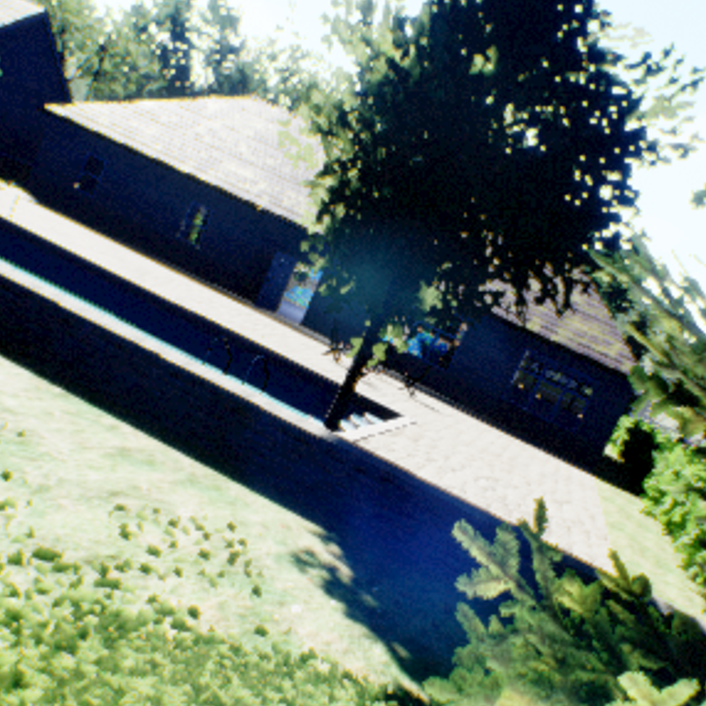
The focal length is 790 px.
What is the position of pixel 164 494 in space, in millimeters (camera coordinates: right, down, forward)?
(-1736, 1338, 7362)

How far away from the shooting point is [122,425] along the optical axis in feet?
29.1

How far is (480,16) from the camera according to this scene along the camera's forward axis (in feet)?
32.8

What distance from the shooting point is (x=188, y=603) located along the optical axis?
5533 mm

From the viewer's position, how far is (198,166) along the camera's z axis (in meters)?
31.8

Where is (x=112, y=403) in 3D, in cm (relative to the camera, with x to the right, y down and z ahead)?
(-283, 63, 953)

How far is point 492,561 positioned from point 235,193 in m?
29.4

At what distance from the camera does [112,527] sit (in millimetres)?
6229

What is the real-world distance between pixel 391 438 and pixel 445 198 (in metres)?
7.25

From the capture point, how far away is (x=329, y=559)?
7555 millimetres

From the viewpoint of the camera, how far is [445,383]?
2870cm

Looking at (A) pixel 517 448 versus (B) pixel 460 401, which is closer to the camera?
(A) pixel 517 448

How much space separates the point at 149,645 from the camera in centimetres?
469

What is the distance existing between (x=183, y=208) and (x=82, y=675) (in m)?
29.0

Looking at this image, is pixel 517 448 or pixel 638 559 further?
pixel 517 448

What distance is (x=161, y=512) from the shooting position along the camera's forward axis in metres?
6.94

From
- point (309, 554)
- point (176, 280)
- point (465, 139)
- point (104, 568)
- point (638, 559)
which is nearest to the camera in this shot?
point (104, 568)

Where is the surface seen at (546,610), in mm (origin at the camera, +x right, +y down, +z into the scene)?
(688, 915, 2697)

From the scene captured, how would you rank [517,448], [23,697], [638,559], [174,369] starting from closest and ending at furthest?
[23,697] → [174,369] → [638,559] → [517,448]

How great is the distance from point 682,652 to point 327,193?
25.3 ft

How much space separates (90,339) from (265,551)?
13.4 feet

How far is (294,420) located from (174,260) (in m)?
24.0

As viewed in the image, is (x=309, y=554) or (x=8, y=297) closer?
(x=309, y=554)
